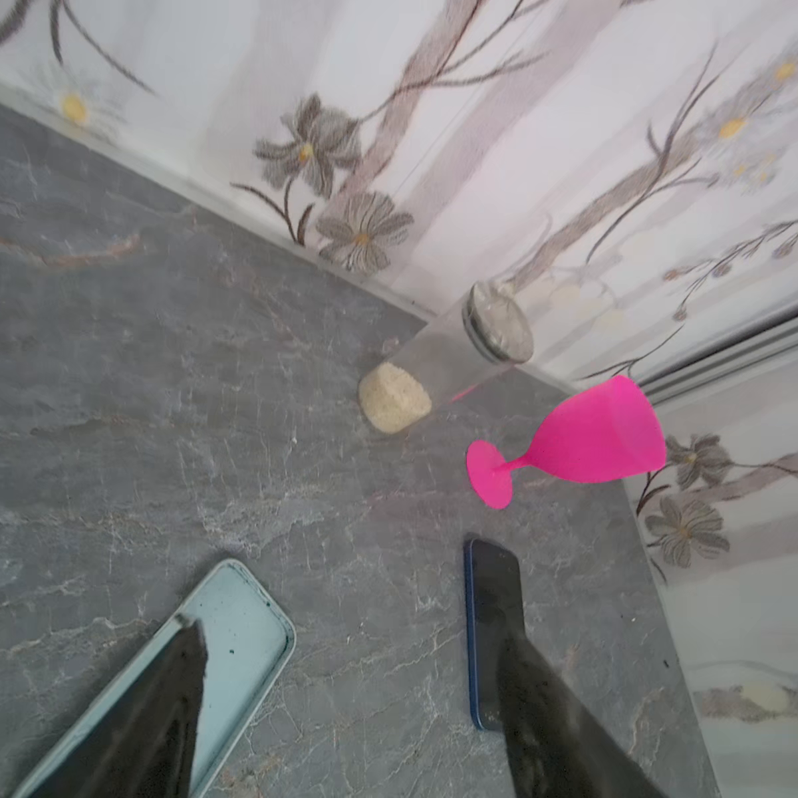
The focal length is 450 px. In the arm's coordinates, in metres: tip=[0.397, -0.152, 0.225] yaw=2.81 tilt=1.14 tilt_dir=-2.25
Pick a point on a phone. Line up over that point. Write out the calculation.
Phone: pixel (492, 572)
Where the gripper would land: (112, 678)
Offset right in the image ≈ 0.319 m
Offset up in the image ≈ 0.084 m
Image right, in the arm's axes = (cos(yaw), sin(yaw)) = (cos(2.81), sin(2.81)) = (-0.946, 0.326)
Image up, in the arm's axes = (-sin(yaw), cos(yaw)) = (-0.326, -0.946)
Move = offset right · image right + offset up · image up = 0.319 · (-0.946, 0.326) + 0.084 · (-0.326, -0.946) = (-0.329, 0.025) m
New position = tip + move = (0.397, -0.152) + (-0.329, 0.025) = (0.068, -0.127) m
Length of the move = √((-0.329)² + 0.025²) = 0.330 m
Lined up to begin with (within 0.02 m)? 0.330 ≥ 0.02, so no
